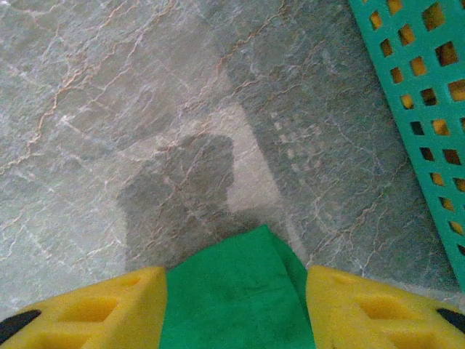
distance gripper fingertips→the teal basket at (414, 109)?
A: 15.4 cm
B: 8.7 cm
B
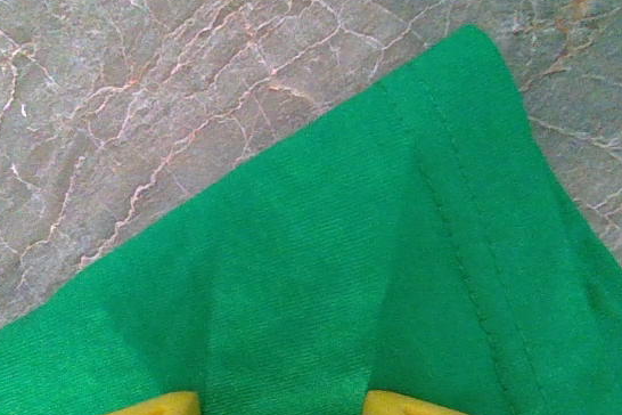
distance gripper fingertips→the green cloth at (368, 226)?
A: 4.3 cm
B: 8.2 cm
A
